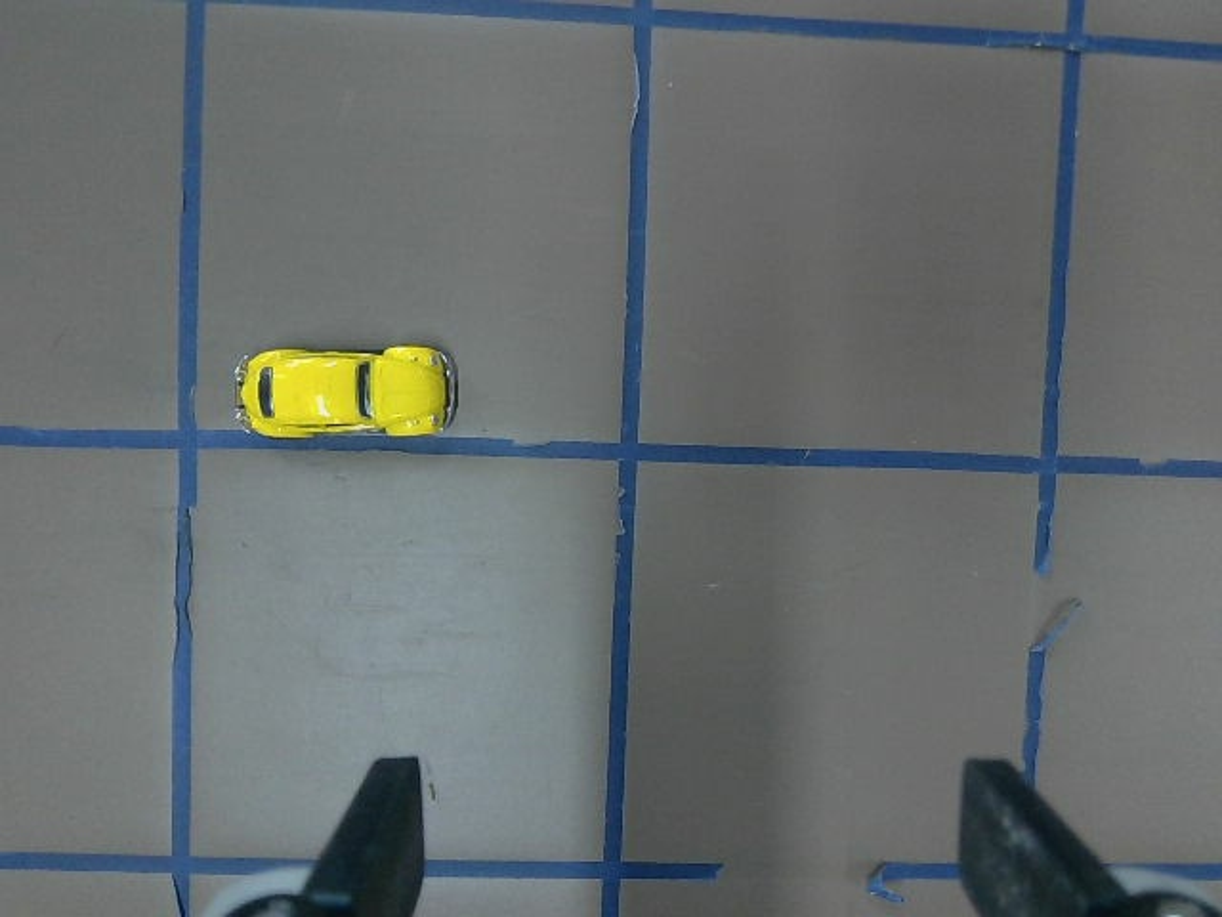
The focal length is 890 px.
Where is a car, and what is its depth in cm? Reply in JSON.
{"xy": [401, 390], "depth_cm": 45.9}
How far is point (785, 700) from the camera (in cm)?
50.6
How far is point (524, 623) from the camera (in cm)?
49.7
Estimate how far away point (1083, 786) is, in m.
0.52
